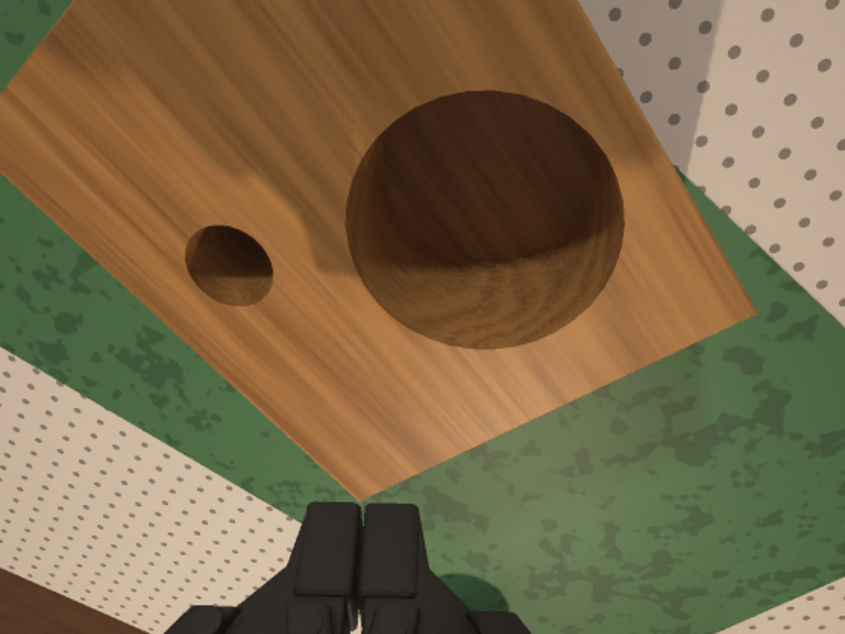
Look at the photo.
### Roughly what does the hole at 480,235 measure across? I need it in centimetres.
5

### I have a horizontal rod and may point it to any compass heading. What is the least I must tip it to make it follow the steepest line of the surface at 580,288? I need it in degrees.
90

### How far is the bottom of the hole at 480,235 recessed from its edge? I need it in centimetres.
4

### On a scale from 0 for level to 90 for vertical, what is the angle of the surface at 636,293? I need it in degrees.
0

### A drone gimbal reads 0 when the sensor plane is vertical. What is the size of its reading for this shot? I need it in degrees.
57

